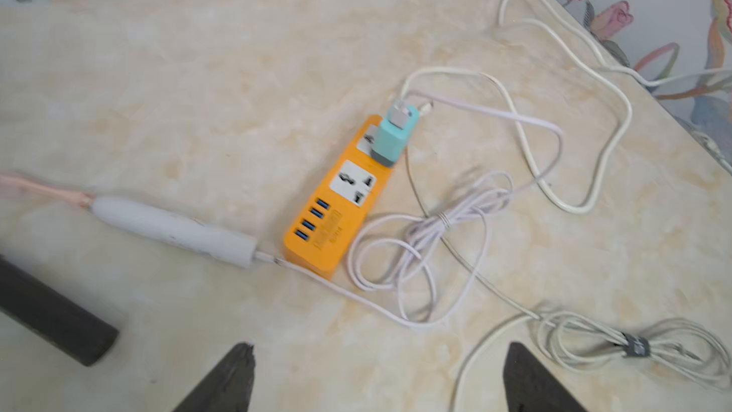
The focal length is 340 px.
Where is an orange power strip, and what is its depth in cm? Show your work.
Position in the image: (327, 224)
Endpoints: (321, 181), (369, 209)
Apparent size = sqrt((369 - 321)^2 + (209 - 181)^2) = 56 px
True size: about 4.9 cm
Distance = focal length * true size / apparent size = 340 * 4.9 / 56 = 29.8 cm
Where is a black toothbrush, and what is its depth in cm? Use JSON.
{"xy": [76, 331], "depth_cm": 22.7}
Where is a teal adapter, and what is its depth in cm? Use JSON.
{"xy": [397, 124], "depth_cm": 29.0}
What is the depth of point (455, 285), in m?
0.314
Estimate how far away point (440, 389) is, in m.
0.271
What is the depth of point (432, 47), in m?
0.468
